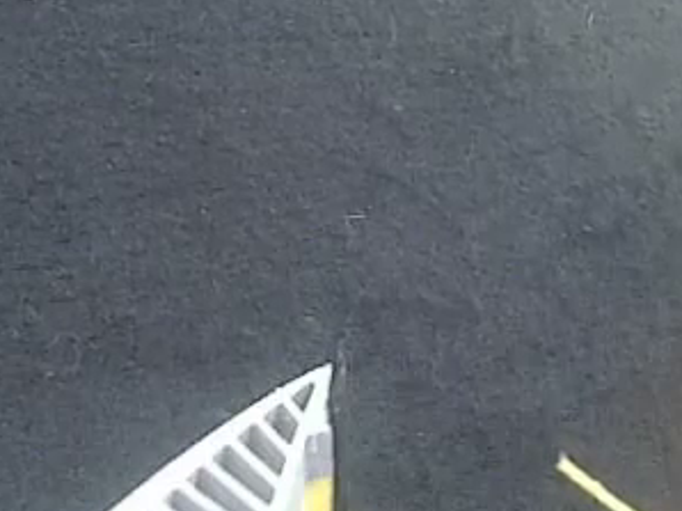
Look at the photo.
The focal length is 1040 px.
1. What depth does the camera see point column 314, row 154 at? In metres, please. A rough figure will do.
0.26 metres.
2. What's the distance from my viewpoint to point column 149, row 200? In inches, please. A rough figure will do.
10 inches.
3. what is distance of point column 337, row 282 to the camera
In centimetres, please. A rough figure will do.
25 centimetres.
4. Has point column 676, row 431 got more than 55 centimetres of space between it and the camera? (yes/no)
No.
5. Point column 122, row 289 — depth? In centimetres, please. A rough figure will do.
23 centimetres.
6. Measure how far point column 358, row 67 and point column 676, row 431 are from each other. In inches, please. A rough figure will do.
5 inches.
